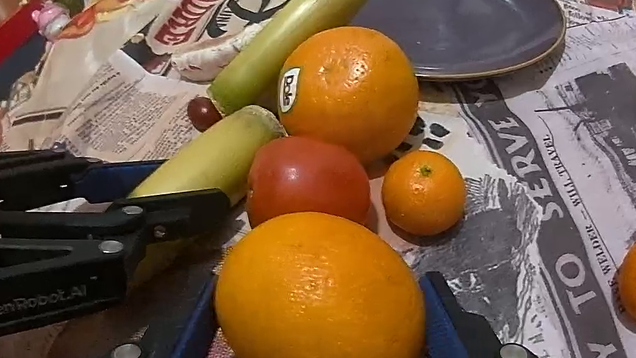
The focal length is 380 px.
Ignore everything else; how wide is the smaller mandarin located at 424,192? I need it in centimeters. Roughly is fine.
Approx. 3 centimeters
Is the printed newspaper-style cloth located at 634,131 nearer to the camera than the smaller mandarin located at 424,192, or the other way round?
The smaller mandarin
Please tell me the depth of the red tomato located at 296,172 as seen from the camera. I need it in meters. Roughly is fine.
Approx. 0.13 meters
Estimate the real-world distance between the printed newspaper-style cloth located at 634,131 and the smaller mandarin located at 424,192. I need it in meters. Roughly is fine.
Approx. 0.15 meters
